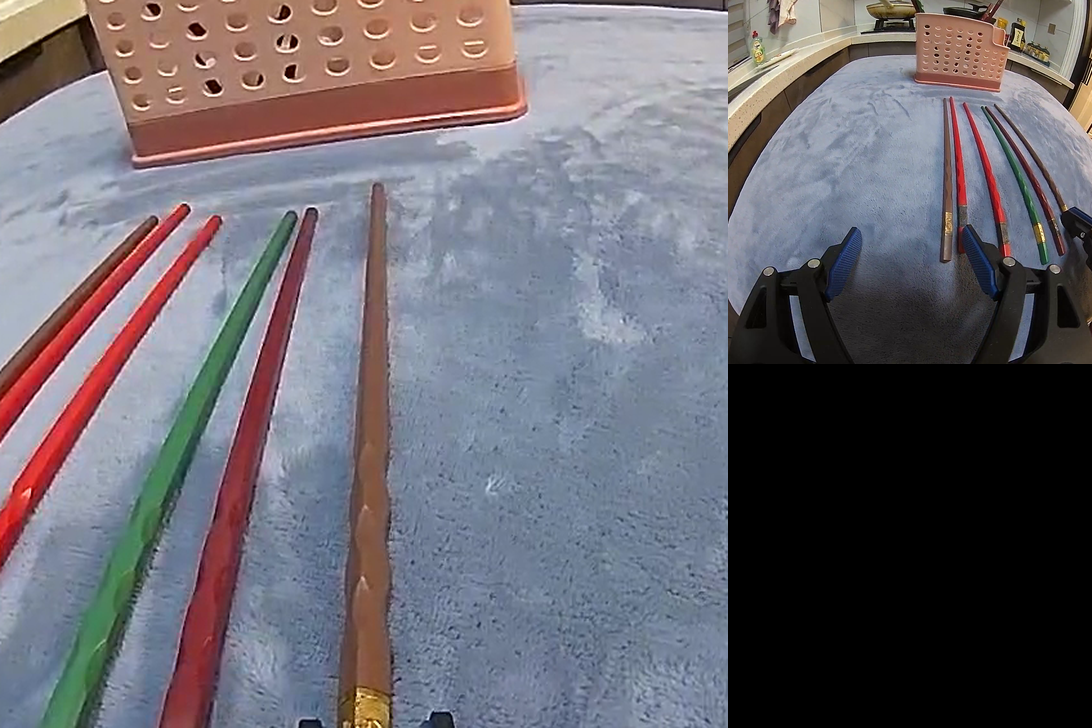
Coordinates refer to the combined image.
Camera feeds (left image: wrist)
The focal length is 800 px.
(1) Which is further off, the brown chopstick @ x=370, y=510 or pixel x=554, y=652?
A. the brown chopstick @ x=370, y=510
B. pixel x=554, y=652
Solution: A
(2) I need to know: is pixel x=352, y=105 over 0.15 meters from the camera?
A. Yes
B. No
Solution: A
